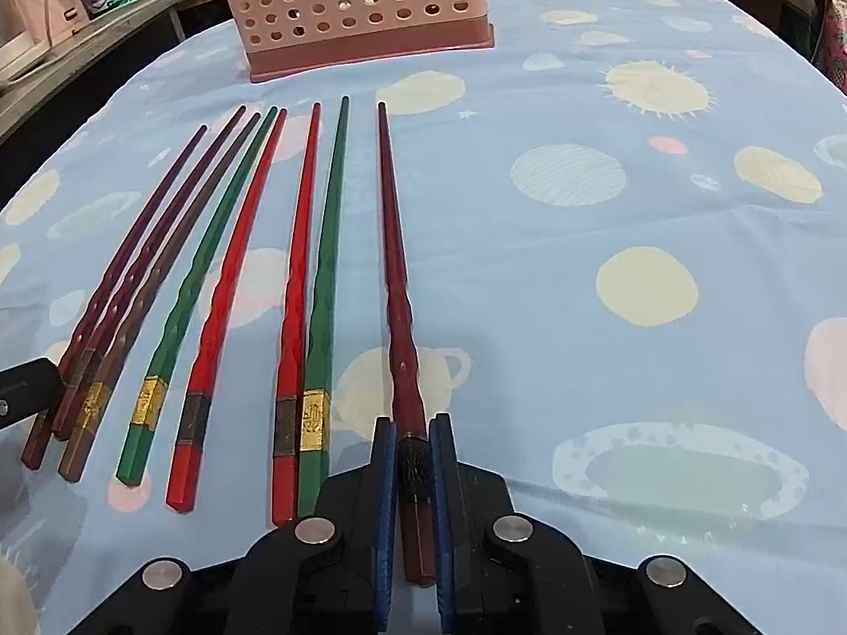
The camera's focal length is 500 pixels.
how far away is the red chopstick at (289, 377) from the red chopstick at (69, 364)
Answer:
4.4 in
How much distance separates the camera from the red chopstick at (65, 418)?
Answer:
6.0 in
